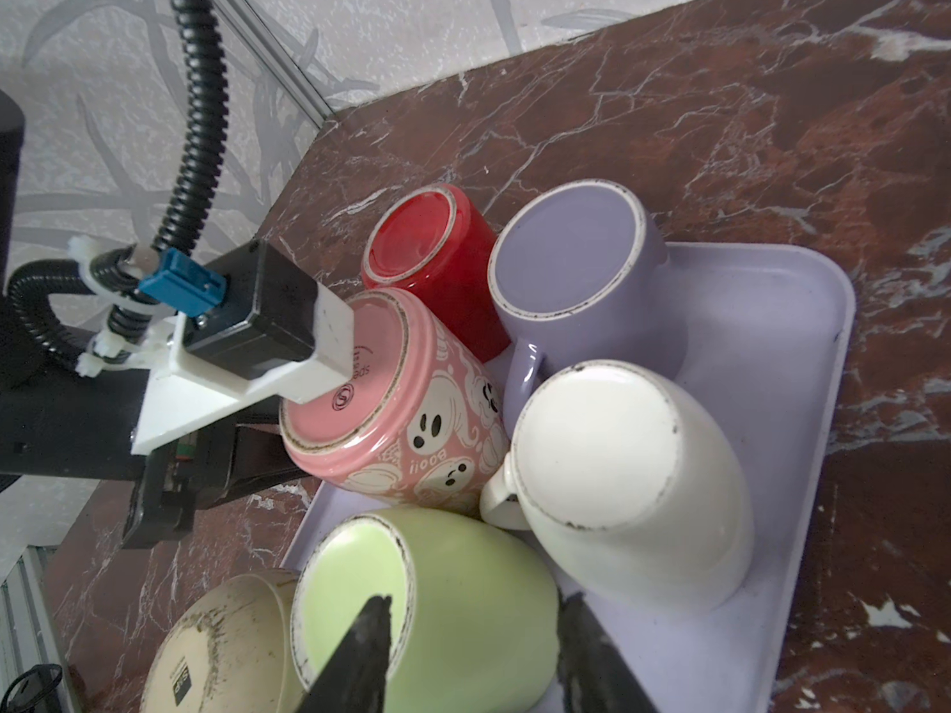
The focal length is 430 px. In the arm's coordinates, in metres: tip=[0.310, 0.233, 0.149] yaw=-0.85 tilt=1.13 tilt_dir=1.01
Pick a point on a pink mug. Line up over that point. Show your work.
Pink mug: at (401, 436)
Where the gripper would land: (620, 645)
Gap right in the picture ≈ -0.045 m
Gap up in the picture ≈ 0.064 m
Picture right, in the arm's axes = (cos(yaw), sin(yaw)) = (cos(-0.85), sin(-0.85)) = (0.660, -0.751)
Picture up, in the arm's axes = (-sin(yaw), cos(yaw)) = (0.751, 0.660)
Move = gap right * picture right + gap up * picture up = -0.045 * (0.660, -0.751) + 0.064 * (0.751, 0.660) = (0.018, 0.076) m
Goal = tip + move = (0.310, 0.233) + (0.018, 0.076) = (0.328, 0.309) m
Distance to move = sqrt(0.018^2 + 0.076^2) = 0.078 m
Lined up before the move (within 0.02 m)? 0.078 >= 0.02, so no
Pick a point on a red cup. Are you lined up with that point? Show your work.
Red cup: at (430, 239)
Where the gripper would land: (620, 645)
Gap right in the picture ≈ -0.050 m
Gap up in the picture ≈ 0.189 m
Picture right, in the arm's axes = (cos(yaw), sin(yaw)) = (cos(-0.85), sin(-0.85)) = (0.660, -0.751)
Picture up, in the arm's axes = (-sin(yaw), cos(yaw)) = (0.751, 0.660)
Move = gap right * picture right + gap up * picture up = -0.050 * (0.660, -0.751) + 0.189 * (0.751, 0.660) = (0.109, 0.162) m
Goal = tip + move = (0.310, 0.233) + (0.109, 0.162) = (0.419, 0.395) m
Distance to move = sqrt(0.109^2 + 0.162^2) = 0.195 m
Lined up (within 0.02 m)? 0.195 >= 0.02, so no
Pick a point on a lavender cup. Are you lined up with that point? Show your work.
Lavender cup: at (580, 274)
Where the gripper would land: (620, 645)
Gap right in the picture ≈ 0.030 m, ignoring height (the point only appears left of the landing spot because of the viewpoint)
Gap up in the picture ≈ 0.123 m
Picture right, in the arm's axes = (cos(yaw), sin(yaw)) = (cos(-0.85), sin(-0.85)) = (0.660, -0.751)
Picture up, in the arm's axes = (-sin(yaw), cos(yaw)) = (0.751, 0.660)
Move = gap right * picture right + gap up * picture up = 0.030 * (0.660, -0.751) + 0.123 * (0.751, 0.660) = (0.112, 0.059) m
Goal = tip + move = (0.310, 0.233) + (0.112, 0.059) = (0.422, 0.292) m
Distance to move = sqrt(0.112^2 + 0.059^2) = 0.127 m
Lined up (within 0.02 m)? 0.127 >= 0.02, so no
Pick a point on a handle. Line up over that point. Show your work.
Handle: at (524, 359)
Where the gripper would land: (620, 645)
Gap right in the picture ≈ -0.005 m
Gap up in the picture ≈ 0.104 m
Picture right, in the arm's axes = (cos(yaw), sin(yaw)) = (cos(-0.85), sin(-0.85)) = (0.660, -0.751)
Picture up, in the arm's axes = (-sin(yaw), cos(yaw)) = (0.751, 0.660)
Move = gap right * picture right + gap up * picture up = -0.005 * (0.660, -0.751) + 0.104 * (0.751, 0.660) = (0.075, 0.072) m
Goal = tip + move = (0.310, 0.233) + (0.075, 0.072) = (0.385, 0.305) m
Distance to move = sqrt(0.075^2 + 0.072^2) = 0.104 m
Lined up before the move (within 0.02 m)? 0.104 >= 0.02, so no
